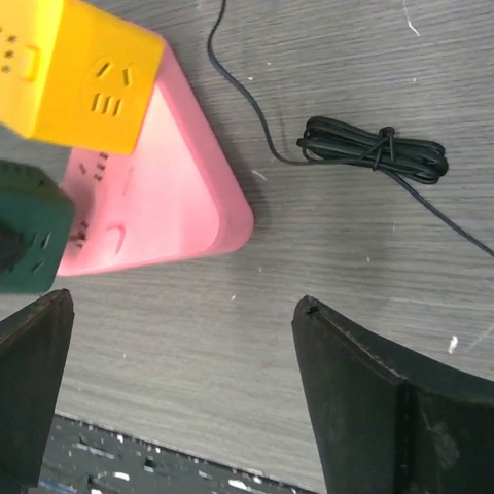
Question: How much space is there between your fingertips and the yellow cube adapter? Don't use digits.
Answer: eleven centimetres

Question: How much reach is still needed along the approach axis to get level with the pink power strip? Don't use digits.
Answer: seven centimetres

